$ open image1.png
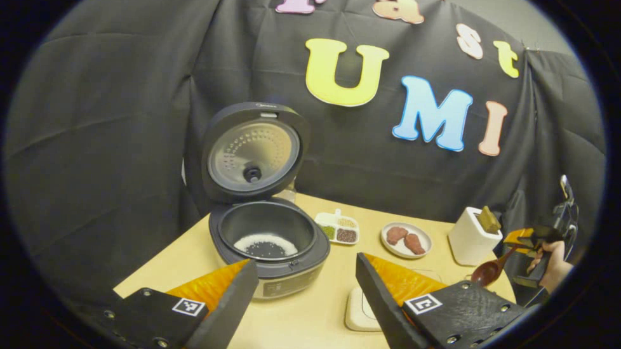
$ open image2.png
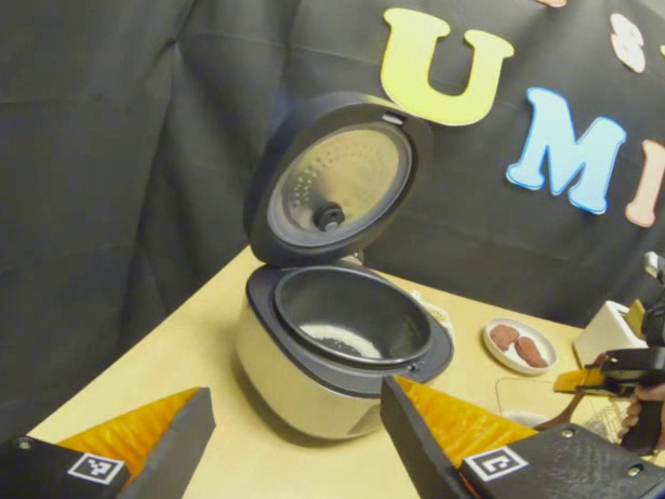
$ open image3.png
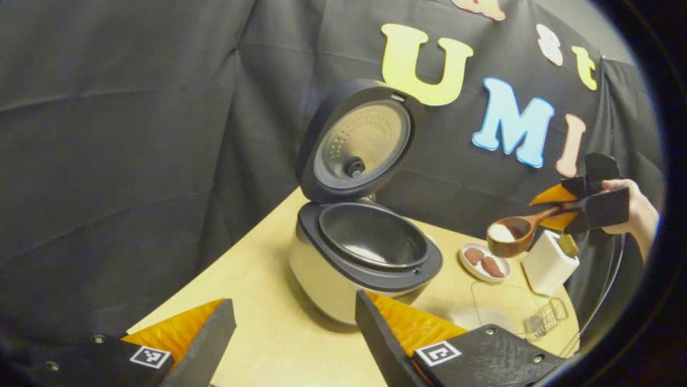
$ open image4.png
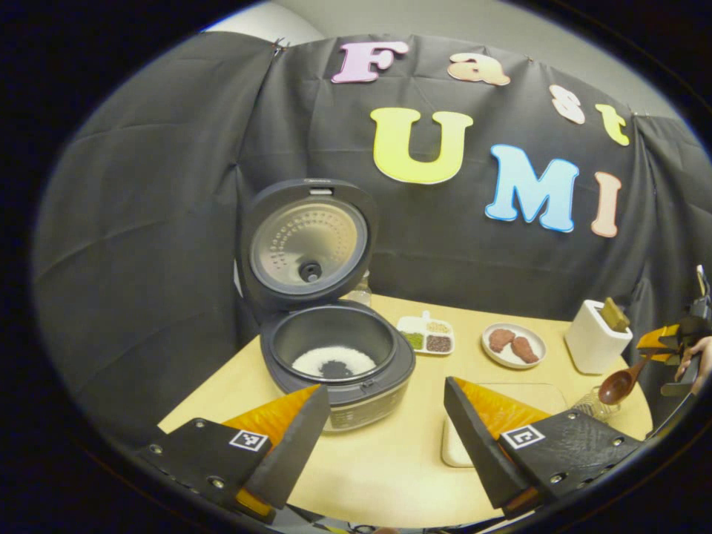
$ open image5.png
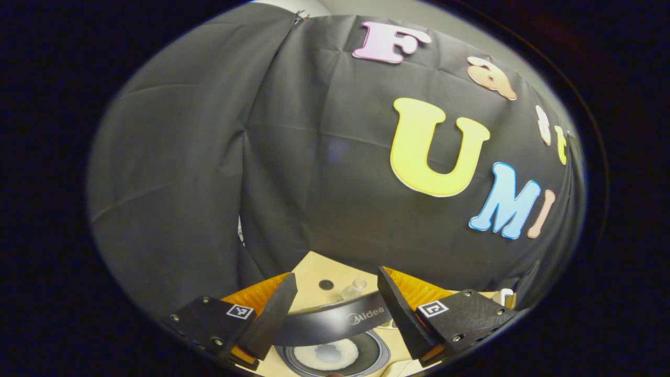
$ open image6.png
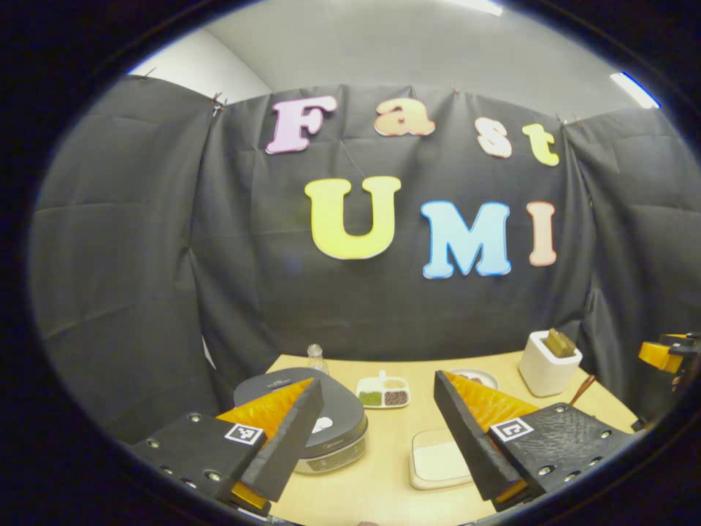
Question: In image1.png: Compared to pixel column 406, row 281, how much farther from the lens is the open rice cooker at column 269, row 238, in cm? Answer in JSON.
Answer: {"estimate_cm": 44.6}

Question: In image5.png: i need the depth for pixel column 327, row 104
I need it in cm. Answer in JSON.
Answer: {"estimate_cm": 53.4}

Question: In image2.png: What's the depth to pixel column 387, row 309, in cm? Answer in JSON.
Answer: {"estimate_cm": 53.5}

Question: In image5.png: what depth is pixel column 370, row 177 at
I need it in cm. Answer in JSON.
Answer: {"estimate_cm": 56.7}

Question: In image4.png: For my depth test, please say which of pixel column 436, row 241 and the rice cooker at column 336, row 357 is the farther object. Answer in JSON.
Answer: {"estimate": "pixel column 436, row 241"}

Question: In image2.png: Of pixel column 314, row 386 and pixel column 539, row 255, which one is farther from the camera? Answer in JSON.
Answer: {"estimate": "pixel column 539, row 255"}

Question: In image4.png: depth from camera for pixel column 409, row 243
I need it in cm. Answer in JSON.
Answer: {"estimate_cm": 82.9}

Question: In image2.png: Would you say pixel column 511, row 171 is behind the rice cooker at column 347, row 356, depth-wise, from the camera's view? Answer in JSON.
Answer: {"estimate": true}

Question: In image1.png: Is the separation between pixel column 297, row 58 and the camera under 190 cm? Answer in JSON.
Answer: {"estimate": true}

